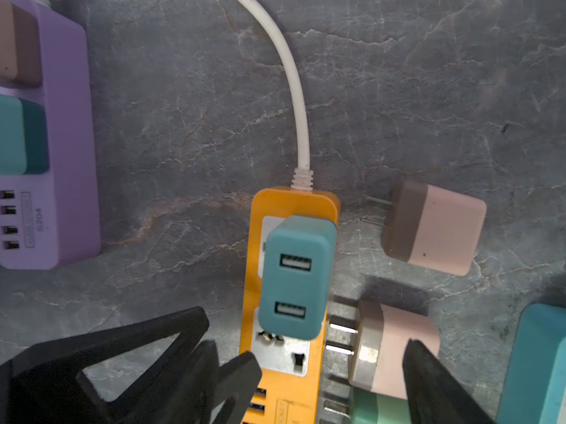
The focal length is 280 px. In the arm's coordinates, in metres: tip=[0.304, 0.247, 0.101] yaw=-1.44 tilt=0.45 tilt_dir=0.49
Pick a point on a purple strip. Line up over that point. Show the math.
Purple strip: pixel (68, 88)
Where the gripper would land: (312, 335)
Error right in the image ≈ -0.174 m
Error up in the image ≈ 0.115 m
Image right, in the arm's axes = (cos(yaw), sin(yaw)) = (cos(-1.44), sin(-1.44)) = (0.130, -0.991)
Image up, in the arm's axes = (-sin(yaw), cos(yaw)) = (0.991, 0.130)
Move = error right × image right + error up × image up = -0.174 × (0.130, -0.991) + 0.115 × (0.991, 0.130) = (0.091, 0.187) m
New position = tip + move = (0.304, 0.247) + (0.091, 0.187) = (0.395, 0.434) m
Distance to move = √(0.091² + 0.187²) = 0.208 m
Lined up before the move (within 0.02 m)? 0.208 ≥ 0.02, so no
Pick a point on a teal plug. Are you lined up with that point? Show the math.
Teal plug: pixel (293, 276)
Where the gripper would land: (312, 335)
Error right in the image ≈ -0.007 m
Error up in the image ≈ 0.021 m
Image right, in the arm's axes = (cos(yaw), sin(yaw)) = (cos(-1.44), sin(-1.44)) = (0.130, -0.991)
Image up, in the arm's axes = (-sin(yaw), cos(yaw)) = (0.991, 0.130)
Move = error right × image right + error up × image up = -0.007 × (0.130, -0.991) + 0.021 × (0.991, 0.130) = (0.020, 0.010) m
New position = tip + move = (0.304, 0.247) + (0.020, 0.010) = (0.324, 0.257) m
Distance to move = √(0.020² + 0.010²) = 0.022 m
Lined up (within 0.02 m)? 0.022 ≥ 0.02, so no
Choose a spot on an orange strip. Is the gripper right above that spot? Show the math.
Orange strip: pixel (298, 202)
Where the gripper would land: (312, 335)
Error right in the image ≈ -0.014 m
Error up in the image ≈ 0.045 m
Image right, in the arm's axes = (cos(yaw), sin(yaw)) = (cos(-1.44), sin(-1.44)) = (0.130, -0.991)
Image up, in the arm's axes = (-sin(yaw), cos(yaw)) = (0.991, 0.130)
Move = error right × image right + error up × image up = -0.014 × (0.130, -0.991) + 0.045 × (0.991, 0.130) = (0.043, 0.020) m
New position = tip + move = (0.304, 0.247) + (0.043, 0.020) = (0.347, 0.267) m
Distance to move = √(0.043² + 0.020²) = 0.047 m
Lined up (within 0.02 m)? 0.047 ≥ 0.02, so no
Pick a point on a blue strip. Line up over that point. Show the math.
Blue strip: pixel (530, 345)
Where the gripper would land: (312, 335)
Error right in the image ≈ 0.114 m
Error up in the image ≈ -0.030 m
Image right, in the arm's axes = (cos(yaw), sin(yaw)) = (cos(-1.44), sin(-1.44)) = (0.130, -0.991)
Image up, in the arm's axes = (-sin(yaw), cos(yaw)) = (0.991, 0.130)
Move = error right × image right + error up × image up = 0.114 × (0.130, -0.991) + (-0.030) × (0.991, 0.130) = (-0.015, -0.117) m
New position = tip + move = (0.304, 0.247) + (-0.015, -0.117) = (0.289, 0.130) m
Distance to move = √((-0.015)² + (-0.117)²) = 0.118 m
Lined up before the move (within 0.02 m)? 0.118 ≥ 0.02, so no
